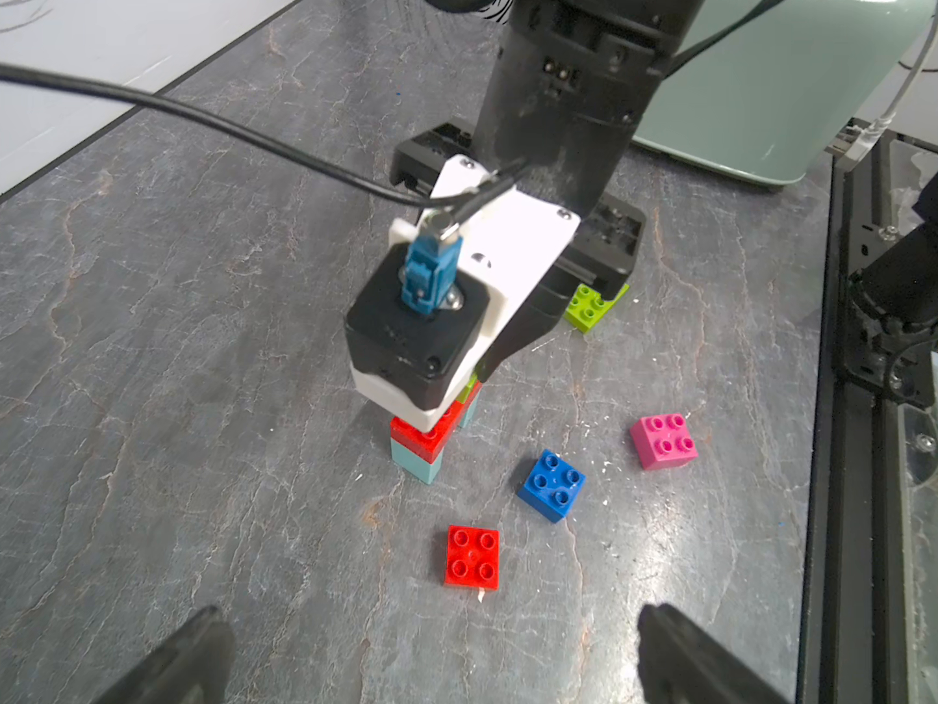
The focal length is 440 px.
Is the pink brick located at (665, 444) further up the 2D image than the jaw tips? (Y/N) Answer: Y
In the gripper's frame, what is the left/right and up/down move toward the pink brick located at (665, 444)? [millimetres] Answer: 163 mm right and 91 mm down
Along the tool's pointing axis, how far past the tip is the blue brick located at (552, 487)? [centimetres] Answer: 16.3 cm
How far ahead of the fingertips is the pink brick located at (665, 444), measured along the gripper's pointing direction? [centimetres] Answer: 19.1 cm
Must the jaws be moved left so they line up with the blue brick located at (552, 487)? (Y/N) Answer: N
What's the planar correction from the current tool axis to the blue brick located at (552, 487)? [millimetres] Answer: 78 mm right and 104 mm down
